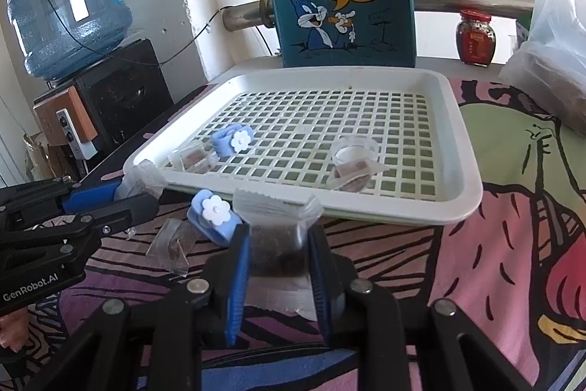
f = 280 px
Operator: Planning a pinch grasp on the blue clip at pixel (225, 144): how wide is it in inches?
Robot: 1.7 inches
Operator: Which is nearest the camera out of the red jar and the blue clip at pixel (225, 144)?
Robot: The blue clip
